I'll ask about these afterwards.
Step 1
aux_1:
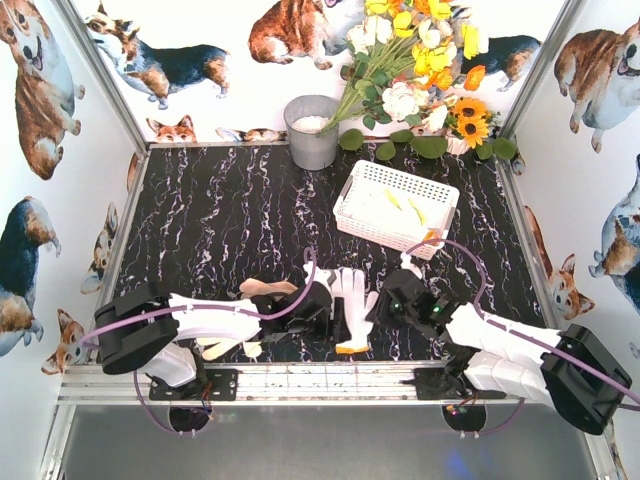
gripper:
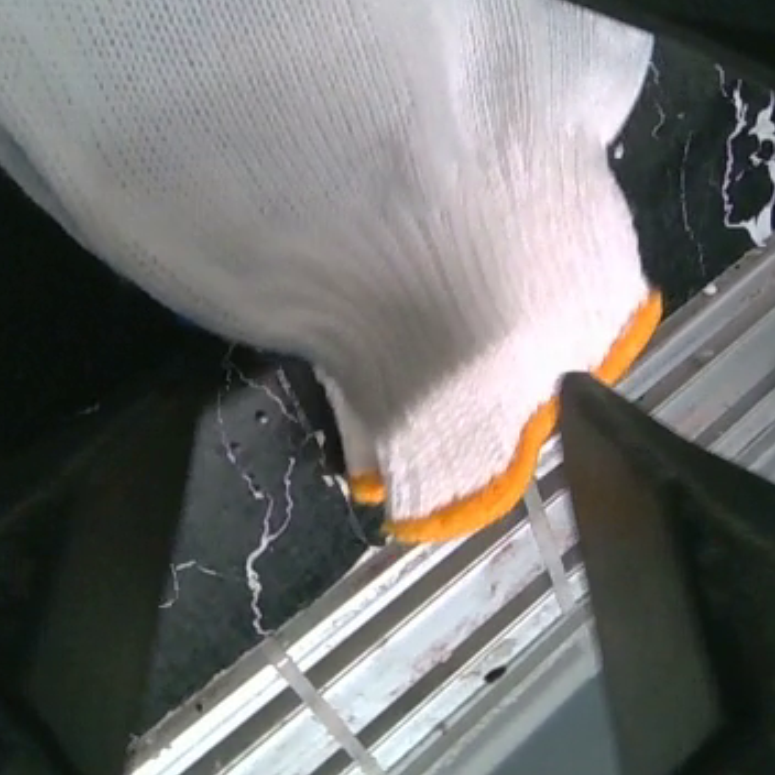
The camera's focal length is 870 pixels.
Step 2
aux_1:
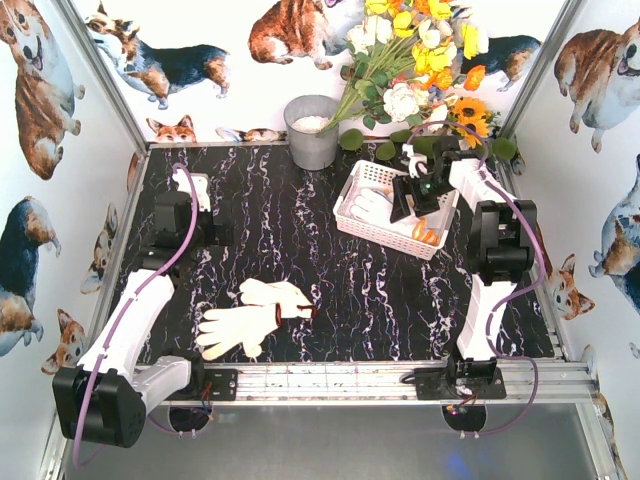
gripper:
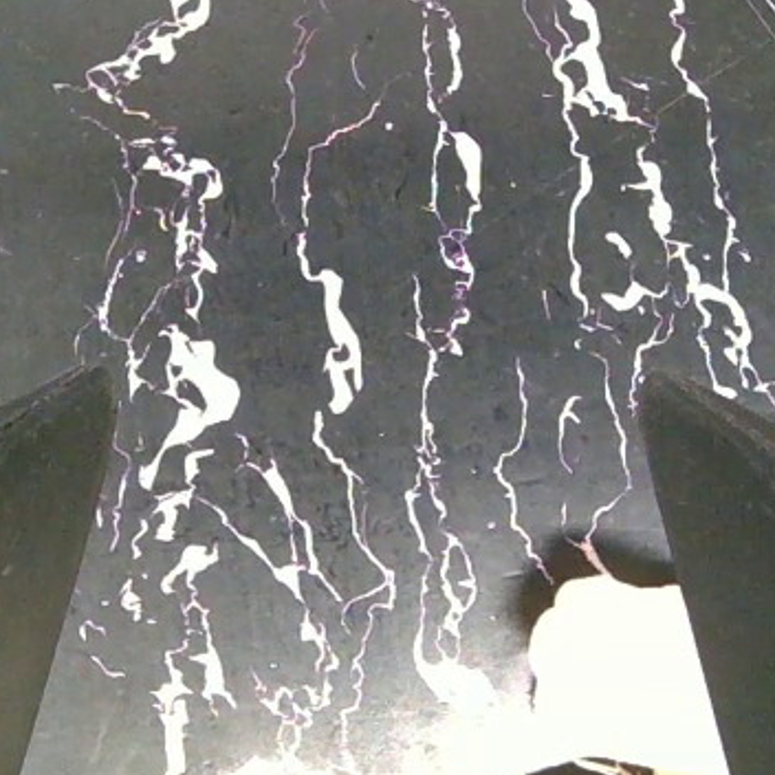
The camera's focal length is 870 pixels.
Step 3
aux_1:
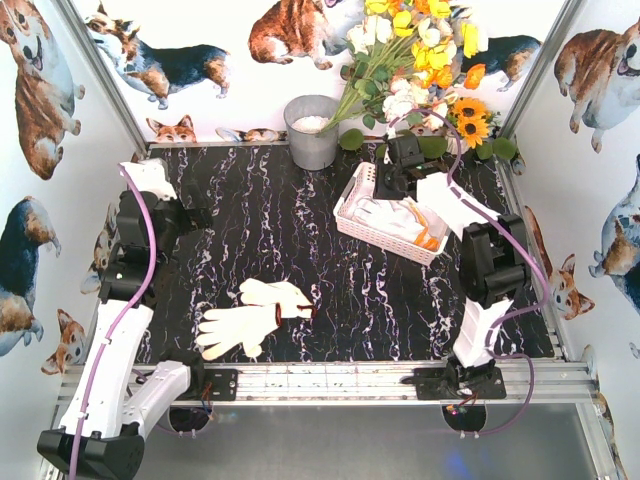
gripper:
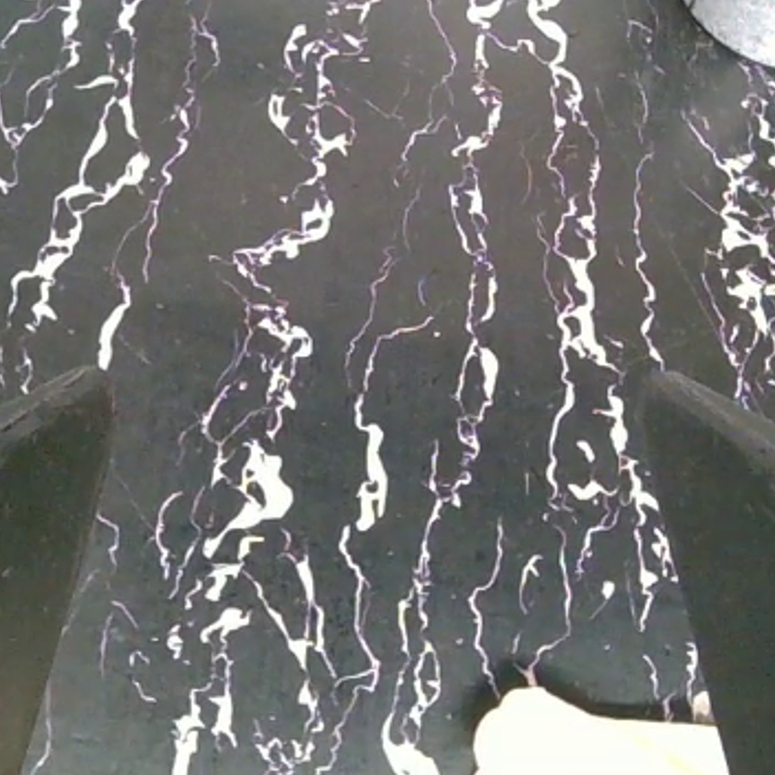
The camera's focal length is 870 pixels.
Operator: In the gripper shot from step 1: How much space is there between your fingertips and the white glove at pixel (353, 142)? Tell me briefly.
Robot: From the fingertips, the distance to the white glove at pixel (353, 142) comes to 0.042 metres.
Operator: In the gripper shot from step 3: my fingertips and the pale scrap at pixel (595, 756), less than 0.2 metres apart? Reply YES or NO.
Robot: NO.
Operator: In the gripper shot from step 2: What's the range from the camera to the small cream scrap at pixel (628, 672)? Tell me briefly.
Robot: The range from the camera to the small cream scrap at pixel (628, 672) is 0.287 metres.
